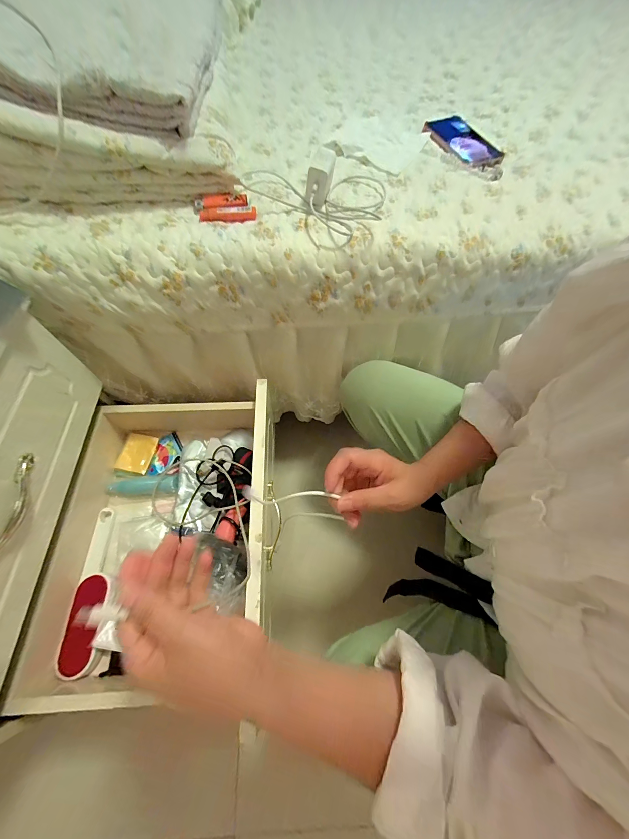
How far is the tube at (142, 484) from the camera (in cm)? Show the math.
Edges: (106, 489), (178, 484)
Actual size ~ 13.2 cm
Size in pixels = sqrt((178 - 106)**2 + (489 - 484)**2) = 72 px
Focal length ~ 300 px
Distance = focal length * actual size / size in pixels = 300 * 13.2 / 72 = 55.0 cm
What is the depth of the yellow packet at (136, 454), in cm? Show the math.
Edges: (145, 434), (128, 473)
Actual size ~ 8.4 cm
Size in pixels = sqrt((145 - 128)**2 + (473 - 434)**2) = 43 px
Distance = focal length * actual size / size in pixels = 300 * 8.4 / 43 = 58.6 cm
